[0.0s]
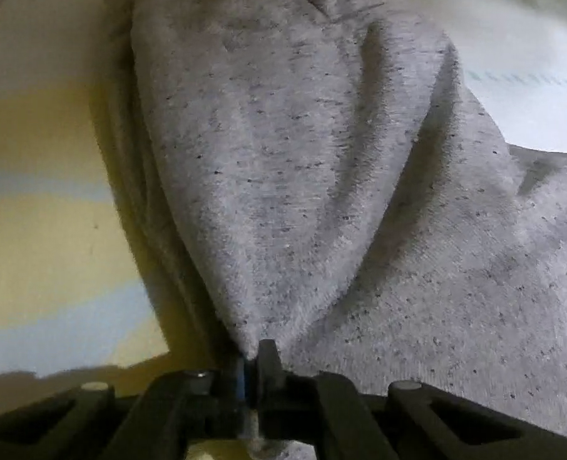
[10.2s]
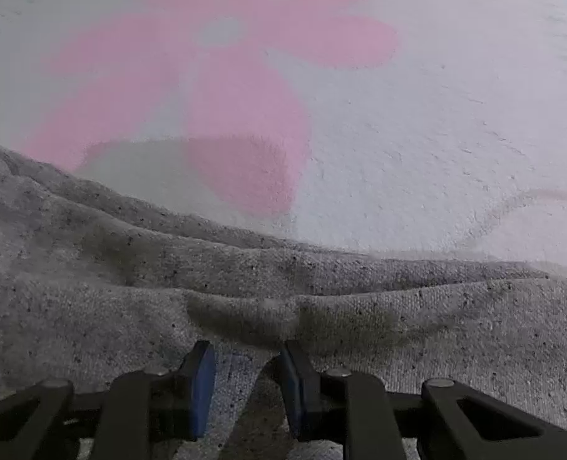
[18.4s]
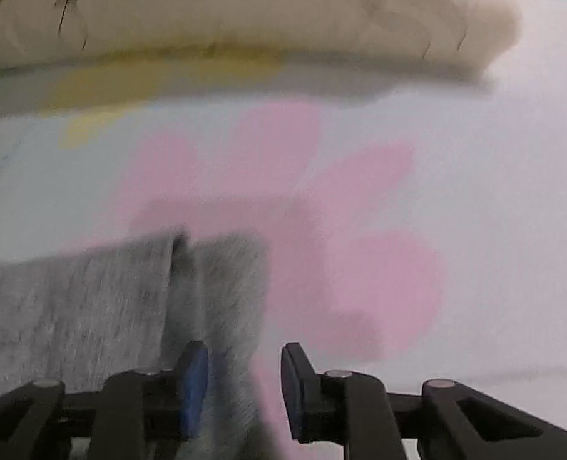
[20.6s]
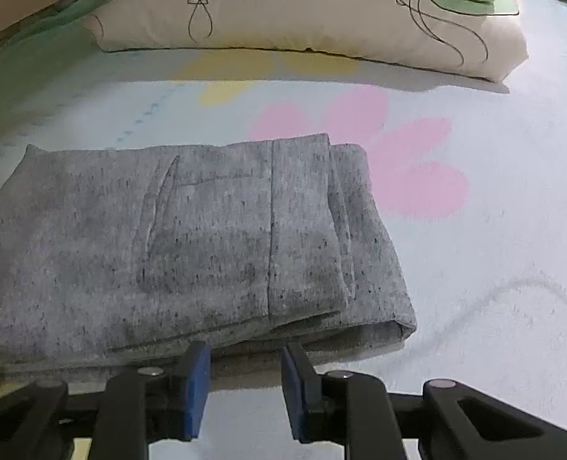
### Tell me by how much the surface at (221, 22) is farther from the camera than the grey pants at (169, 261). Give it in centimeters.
32.0

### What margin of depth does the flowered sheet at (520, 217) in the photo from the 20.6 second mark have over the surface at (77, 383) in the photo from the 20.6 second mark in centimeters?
7.5

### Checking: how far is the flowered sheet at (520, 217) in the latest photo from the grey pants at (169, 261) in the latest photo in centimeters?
26.1

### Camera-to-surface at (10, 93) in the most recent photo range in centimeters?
65.9

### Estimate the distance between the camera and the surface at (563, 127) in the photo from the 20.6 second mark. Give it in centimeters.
42.4

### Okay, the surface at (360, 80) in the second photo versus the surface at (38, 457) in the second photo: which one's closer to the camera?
surface at (38, 457) in the second photo

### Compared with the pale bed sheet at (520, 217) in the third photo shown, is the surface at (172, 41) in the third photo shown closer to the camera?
No.

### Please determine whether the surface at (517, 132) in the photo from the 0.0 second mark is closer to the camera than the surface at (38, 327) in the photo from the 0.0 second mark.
No.

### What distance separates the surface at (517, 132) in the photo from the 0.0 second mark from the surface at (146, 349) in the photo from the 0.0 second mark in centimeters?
26.5

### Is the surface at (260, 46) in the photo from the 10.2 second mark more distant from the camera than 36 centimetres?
No.

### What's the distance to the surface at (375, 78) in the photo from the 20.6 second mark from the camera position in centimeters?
52.5

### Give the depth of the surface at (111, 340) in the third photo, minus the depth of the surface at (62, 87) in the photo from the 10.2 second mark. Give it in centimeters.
-9.9

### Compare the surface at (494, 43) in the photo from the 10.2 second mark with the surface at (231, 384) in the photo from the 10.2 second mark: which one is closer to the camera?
surface at (231, 384) in the photo from the 10.2 second mark

